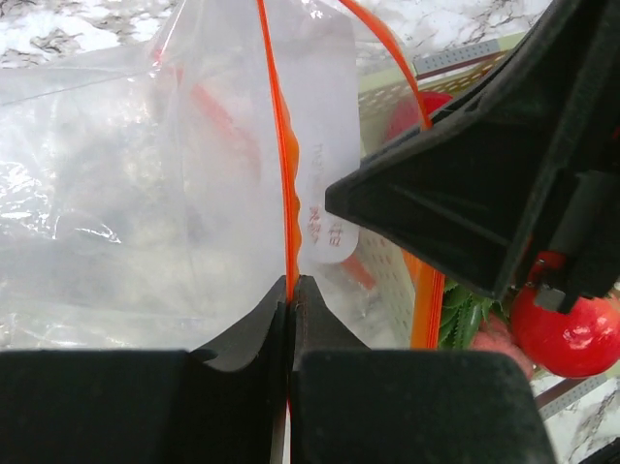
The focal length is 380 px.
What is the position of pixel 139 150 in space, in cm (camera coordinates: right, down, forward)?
(-13.7, -6.5, 30.5)

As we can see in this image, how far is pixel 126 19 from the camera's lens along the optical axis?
0.31 metres

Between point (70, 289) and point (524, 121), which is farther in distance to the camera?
point (70, 289)

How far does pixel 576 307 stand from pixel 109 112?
38.5 cm

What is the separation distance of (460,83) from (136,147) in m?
0.29

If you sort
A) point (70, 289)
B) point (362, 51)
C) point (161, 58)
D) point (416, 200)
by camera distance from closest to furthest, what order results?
point (416, 200) → point (70, 289) → point (161, 58) → point (362, 51)

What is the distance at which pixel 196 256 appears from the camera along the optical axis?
314 millimetres

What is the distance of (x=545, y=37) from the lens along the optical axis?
0.09m

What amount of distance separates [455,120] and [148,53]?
0.927ft

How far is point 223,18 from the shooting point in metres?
0.32

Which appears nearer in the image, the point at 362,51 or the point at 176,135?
the point at 176,135

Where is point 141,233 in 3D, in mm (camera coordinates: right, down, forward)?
(-135, 2, 304)

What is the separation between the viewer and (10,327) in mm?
278

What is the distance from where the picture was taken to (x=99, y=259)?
11.63 inches

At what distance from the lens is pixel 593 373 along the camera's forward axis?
10.81 inches

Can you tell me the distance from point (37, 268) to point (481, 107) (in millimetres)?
316

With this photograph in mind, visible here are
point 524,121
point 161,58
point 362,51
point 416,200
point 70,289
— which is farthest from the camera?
point 362,51

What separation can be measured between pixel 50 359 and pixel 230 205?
11.60 inches

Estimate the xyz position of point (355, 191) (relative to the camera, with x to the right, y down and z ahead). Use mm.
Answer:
(19, -17, 155)

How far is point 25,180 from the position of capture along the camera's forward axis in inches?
11.20

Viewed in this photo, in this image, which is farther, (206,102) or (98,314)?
(206,102)

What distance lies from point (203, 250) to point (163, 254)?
31mm

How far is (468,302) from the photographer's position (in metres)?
0.30
